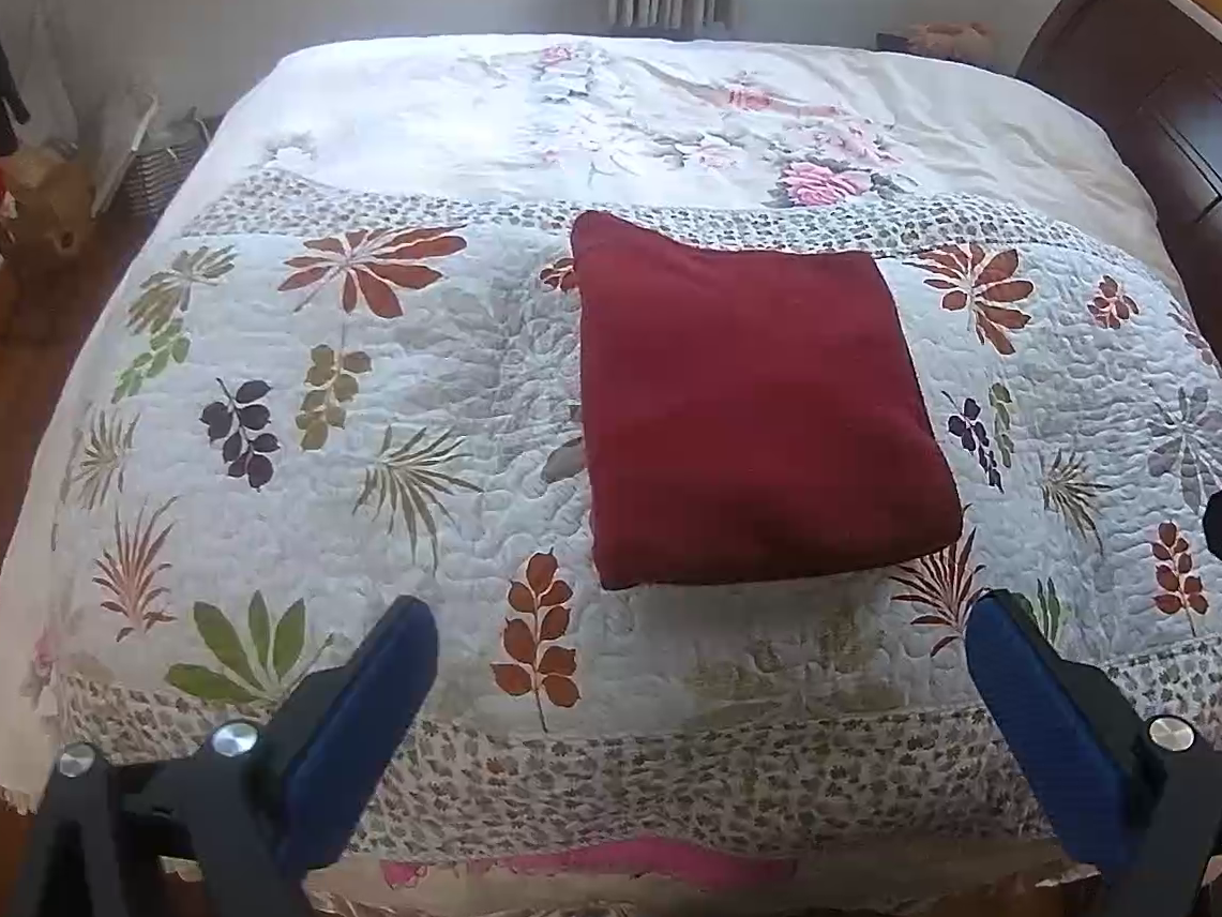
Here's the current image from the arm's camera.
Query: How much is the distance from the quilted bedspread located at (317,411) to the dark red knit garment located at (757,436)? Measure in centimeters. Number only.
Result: 32.9
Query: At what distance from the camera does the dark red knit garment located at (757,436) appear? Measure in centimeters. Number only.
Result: 39.7
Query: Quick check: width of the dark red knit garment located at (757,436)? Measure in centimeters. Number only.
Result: 23.0
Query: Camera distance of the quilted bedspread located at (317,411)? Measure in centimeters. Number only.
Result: 44.2
